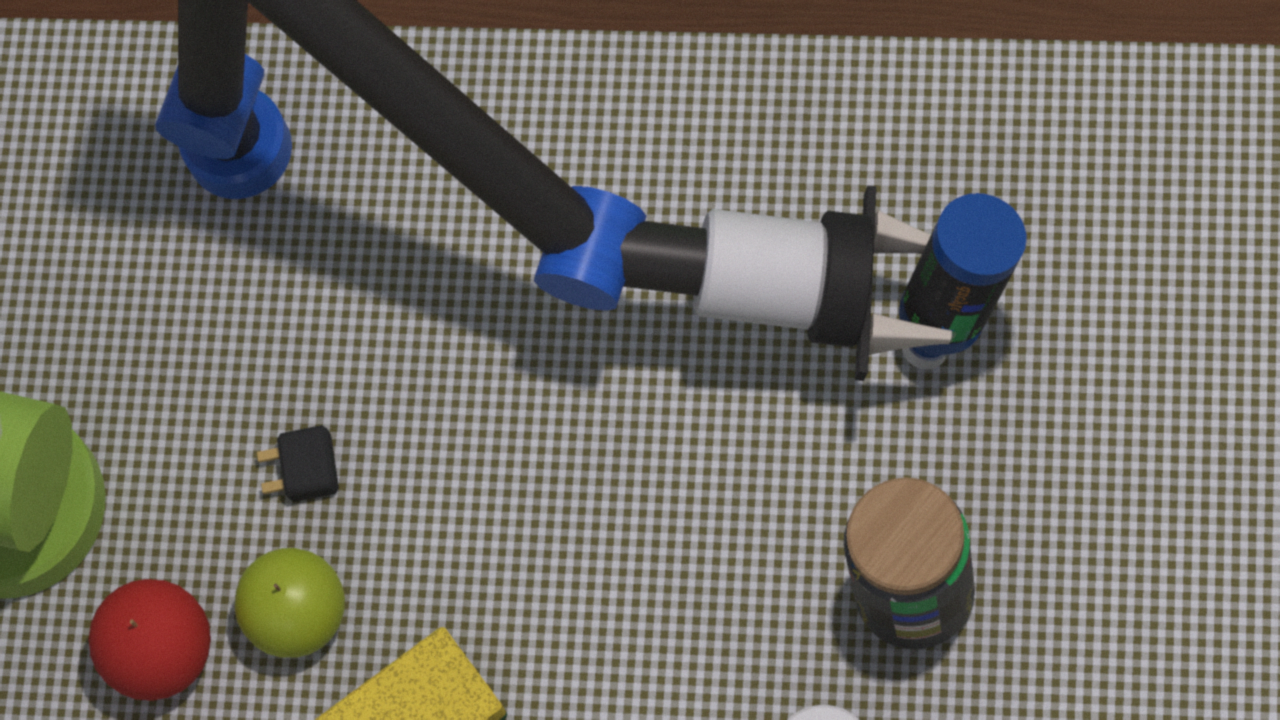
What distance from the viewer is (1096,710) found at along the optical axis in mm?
2210

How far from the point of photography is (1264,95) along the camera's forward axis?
232.9 cm

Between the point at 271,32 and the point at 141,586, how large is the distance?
417 mm

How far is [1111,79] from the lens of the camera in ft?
7.69

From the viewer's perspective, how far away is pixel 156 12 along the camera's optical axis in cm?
319.7

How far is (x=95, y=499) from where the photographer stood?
7.560 feet

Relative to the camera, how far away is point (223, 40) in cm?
214.7

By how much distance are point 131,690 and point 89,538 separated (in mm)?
122

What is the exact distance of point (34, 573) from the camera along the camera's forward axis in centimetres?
228.7

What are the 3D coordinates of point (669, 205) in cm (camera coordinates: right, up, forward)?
(2.0, 10.3, 235.3)

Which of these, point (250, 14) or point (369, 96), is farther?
point (250, 14)

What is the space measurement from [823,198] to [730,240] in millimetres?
185

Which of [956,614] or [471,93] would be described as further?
[471,93]

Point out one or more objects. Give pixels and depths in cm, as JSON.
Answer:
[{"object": "bottle", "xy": [962, 273], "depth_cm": 213.5}]

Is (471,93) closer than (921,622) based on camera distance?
No

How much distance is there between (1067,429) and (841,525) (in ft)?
0.52

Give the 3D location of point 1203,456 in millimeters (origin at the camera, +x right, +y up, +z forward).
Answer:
(359, -62, 2255)

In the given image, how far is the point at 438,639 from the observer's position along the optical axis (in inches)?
88.42
